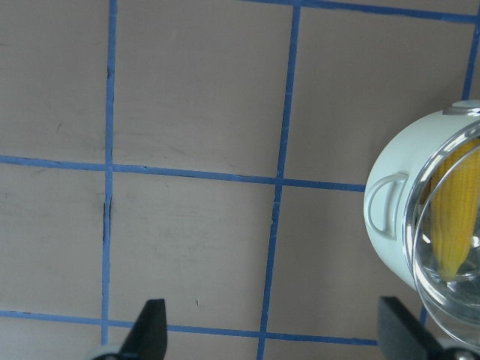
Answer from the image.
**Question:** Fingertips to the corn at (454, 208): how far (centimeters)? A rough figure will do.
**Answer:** roughly 34 centimeters

